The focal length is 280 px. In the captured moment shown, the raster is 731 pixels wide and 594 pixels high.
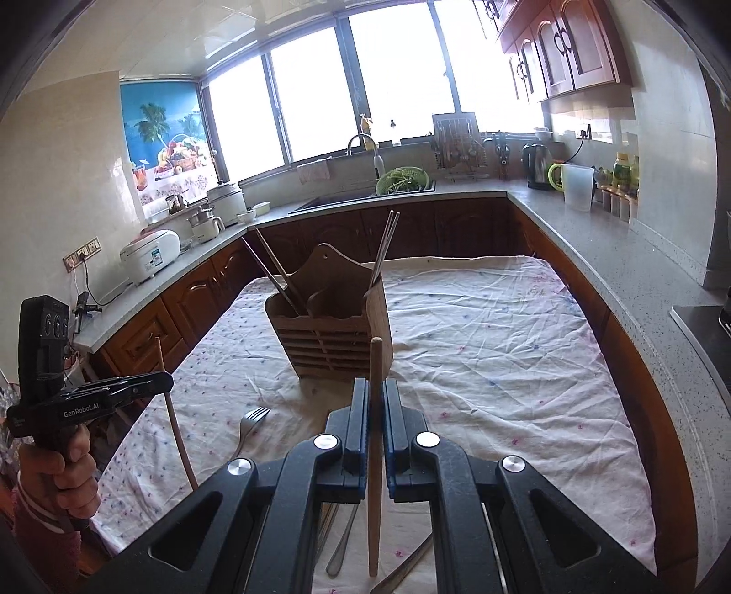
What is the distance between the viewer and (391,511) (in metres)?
0.230

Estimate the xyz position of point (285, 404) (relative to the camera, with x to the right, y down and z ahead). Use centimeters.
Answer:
(-12.4, 13.1, 38.1)

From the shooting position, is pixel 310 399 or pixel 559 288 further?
pixel 559 288

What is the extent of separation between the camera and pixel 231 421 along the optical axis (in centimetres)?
36.3

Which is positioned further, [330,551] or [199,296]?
[199,296]

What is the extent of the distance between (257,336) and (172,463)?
1.029 feet

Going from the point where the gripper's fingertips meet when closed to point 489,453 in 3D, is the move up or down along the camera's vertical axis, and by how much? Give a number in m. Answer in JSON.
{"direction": "down", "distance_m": 0.115}

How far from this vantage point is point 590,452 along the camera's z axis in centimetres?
21.0

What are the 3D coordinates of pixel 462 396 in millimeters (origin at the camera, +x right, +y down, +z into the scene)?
(115, 106, 334)

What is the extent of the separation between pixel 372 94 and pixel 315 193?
33.63 inches

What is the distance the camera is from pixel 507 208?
1136mm

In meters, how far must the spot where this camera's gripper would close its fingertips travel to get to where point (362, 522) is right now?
0.197

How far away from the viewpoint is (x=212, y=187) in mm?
1984

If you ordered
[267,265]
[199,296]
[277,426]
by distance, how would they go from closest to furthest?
[277,426] → [199,296] → [267,265]

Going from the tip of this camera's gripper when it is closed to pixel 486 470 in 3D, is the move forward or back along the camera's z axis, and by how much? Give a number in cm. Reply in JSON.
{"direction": "back", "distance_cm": 6.7}

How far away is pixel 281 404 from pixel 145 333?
3.070 feet

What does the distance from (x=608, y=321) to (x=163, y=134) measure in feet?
8.584

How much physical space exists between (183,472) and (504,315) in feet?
1.858

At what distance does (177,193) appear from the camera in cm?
162.0

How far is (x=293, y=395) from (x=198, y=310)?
1.077 meters

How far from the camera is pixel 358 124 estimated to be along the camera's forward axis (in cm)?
166.4

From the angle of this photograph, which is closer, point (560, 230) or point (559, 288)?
point (559, 288)

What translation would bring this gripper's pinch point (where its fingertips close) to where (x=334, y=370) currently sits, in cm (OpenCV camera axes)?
(-5.3, 4.4, 26.2)

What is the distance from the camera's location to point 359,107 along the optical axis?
1.599 meters

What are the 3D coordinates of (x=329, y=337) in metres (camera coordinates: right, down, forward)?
(-0.053, 0.031, 0.354)

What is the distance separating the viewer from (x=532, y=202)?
2.868ft

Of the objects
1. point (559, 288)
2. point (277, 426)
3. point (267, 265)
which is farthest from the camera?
point (267, 265)
